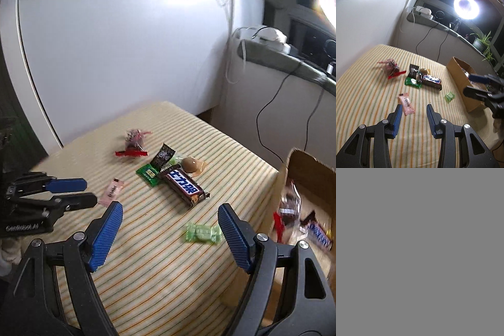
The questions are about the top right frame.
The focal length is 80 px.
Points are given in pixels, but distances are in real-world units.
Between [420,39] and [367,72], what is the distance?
51.3cm

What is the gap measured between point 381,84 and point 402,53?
0.178 m

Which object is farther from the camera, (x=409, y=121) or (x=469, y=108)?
(x=469, y=108)

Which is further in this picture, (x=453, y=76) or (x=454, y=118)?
(x=453, y=76)

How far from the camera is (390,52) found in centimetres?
27.0

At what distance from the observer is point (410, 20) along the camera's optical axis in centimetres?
44.7

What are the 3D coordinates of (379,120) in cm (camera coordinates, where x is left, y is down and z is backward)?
(7.1, 6.5, -11.7)

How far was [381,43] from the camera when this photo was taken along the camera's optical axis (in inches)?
14.23

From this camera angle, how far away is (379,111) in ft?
0.418

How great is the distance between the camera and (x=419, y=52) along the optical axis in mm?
631

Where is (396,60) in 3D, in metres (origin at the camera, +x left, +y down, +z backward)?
(0.079, -0.080, -0.251)

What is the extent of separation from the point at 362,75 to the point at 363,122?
11.5 cm

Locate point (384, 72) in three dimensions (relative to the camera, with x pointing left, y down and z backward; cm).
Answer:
(9.3, -3.2, -19.7)

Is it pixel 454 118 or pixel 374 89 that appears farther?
pixel 454 118

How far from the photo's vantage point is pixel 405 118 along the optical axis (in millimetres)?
140

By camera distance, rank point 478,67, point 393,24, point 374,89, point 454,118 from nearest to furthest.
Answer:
point 374,89 → point 454,118 → point 393,24 → point 478,67

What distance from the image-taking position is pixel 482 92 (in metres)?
0.098

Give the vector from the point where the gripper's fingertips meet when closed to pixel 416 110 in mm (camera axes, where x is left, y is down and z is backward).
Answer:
(-1, 18, -34)

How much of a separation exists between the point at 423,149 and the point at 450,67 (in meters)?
0.331

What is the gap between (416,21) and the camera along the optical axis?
45.6cm

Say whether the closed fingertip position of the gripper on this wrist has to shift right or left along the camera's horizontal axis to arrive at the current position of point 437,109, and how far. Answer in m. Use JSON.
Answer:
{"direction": "right", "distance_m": 0.051}

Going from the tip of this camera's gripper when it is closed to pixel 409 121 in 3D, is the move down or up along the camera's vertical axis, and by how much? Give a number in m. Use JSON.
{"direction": "down", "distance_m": 0.033}

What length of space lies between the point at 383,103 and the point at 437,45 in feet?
1.982

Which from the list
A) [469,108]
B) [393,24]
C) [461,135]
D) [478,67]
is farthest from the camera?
[478,67]

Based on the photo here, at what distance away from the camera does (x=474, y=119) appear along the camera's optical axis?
0.218 meters

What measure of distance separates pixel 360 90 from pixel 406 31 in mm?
562

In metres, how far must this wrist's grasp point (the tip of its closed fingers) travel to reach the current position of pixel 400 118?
0.040
